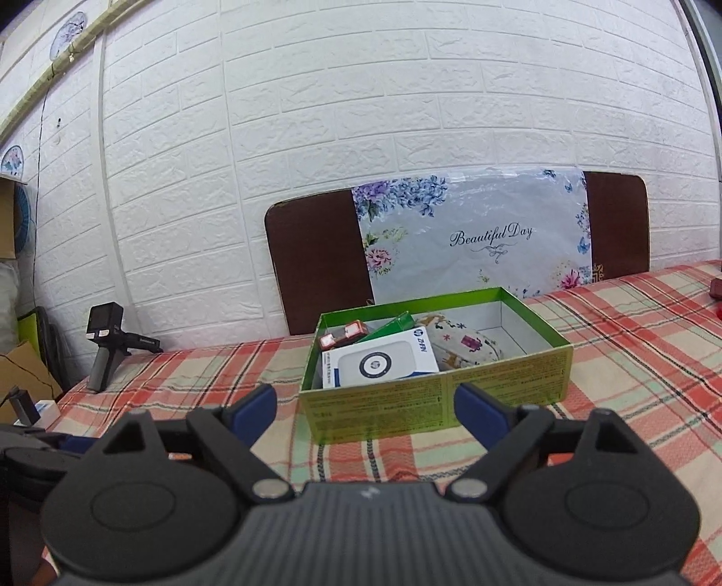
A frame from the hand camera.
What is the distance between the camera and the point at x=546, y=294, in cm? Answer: Roughly 57.6 centimetres
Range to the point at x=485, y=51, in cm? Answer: Roughly 47.0 centimetres
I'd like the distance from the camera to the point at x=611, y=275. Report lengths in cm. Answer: Roughly 59.4 centimetres
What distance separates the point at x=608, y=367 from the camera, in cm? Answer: Roughly 32.9 centimetres
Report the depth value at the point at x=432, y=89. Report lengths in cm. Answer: Roughly 50.0 centimetres
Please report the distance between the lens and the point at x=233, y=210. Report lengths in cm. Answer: Roughly 55.9 centimetres
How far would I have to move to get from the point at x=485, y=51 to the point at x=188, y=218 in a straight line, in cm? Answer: Roughly 66.1 centimetres
